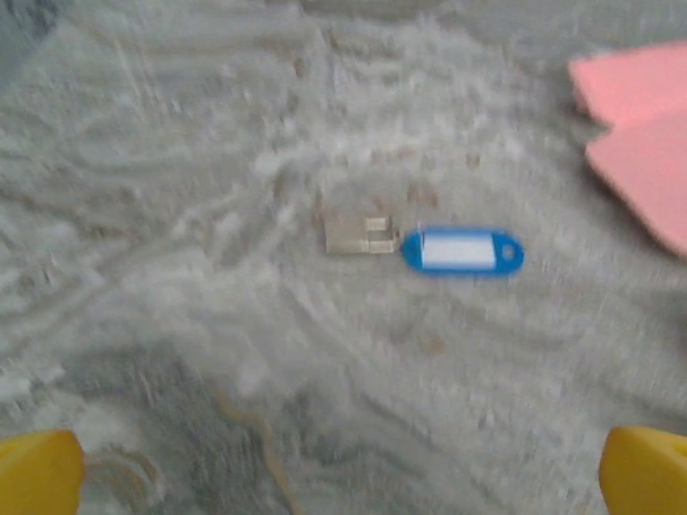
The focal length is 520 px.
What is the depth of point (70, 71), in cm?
29.8
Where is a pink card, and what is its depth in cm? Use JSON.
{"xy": [632, 86], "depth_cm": 25.7}
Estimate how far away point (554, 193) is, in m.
0.231
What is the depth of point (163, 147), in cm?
25.8
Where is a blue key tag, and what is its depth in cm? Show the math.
Location: (432, 250)
Edges: (402, 250), (523, 250)
Span in pixels = 523 - 402 = 121 px
Real span ≈ 5.0 cm
Distance = focal length × real span / span in pixels = 520 × 5.0 / 121 = 21.5 cm
